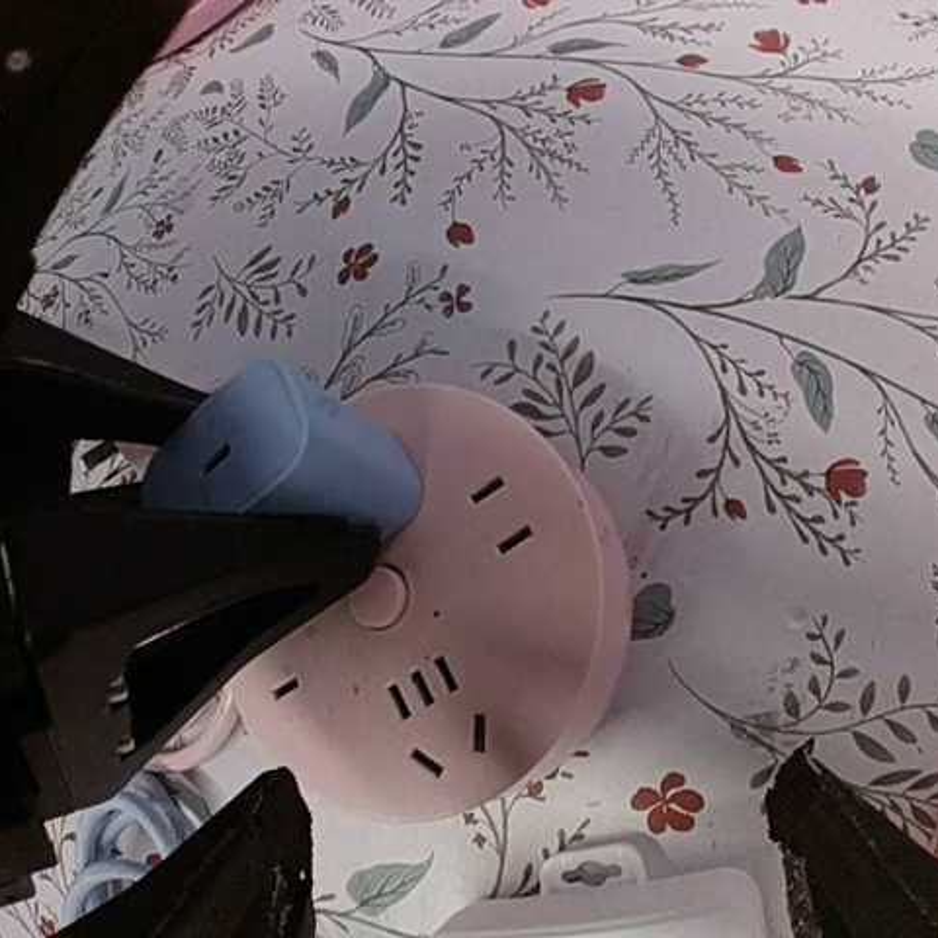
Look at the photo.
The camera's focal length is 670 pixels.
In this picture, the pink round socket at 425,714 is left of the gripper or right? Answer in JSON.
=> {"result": "left"}
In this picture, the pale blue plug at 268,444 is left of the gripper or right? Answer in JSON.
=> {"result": "left"}
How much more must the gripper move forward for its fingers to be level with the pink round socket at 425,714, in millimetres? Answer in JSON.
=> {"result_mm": 35}
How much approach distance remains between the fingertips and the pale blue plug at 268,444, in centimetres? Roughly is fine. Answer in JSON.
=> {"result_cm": 4}
